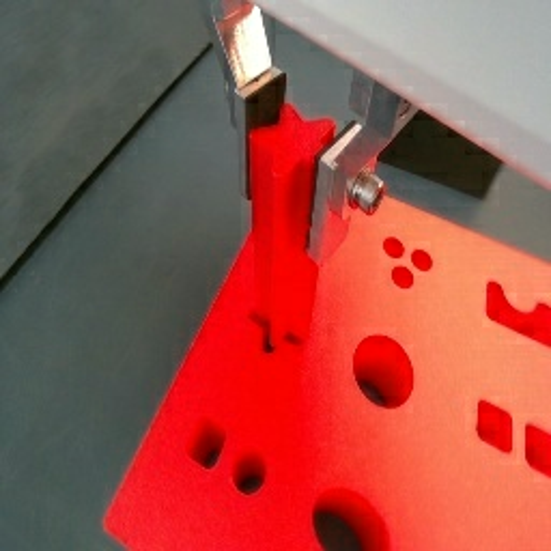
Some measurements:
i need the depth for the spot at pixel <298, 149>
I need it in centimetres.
approximately 12.6 centimetres

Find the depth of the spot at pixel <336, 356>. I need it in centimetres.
approximately 20.2 centimetres

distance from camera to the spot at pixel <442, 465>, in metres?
approximately 0.174 metres

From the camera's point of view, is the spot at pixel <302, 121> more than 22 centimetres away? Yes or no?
no

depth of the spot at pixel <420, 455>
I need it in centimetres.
approximately 17.6 centimetres

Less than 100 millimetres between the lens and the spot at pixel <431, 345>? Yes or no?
no

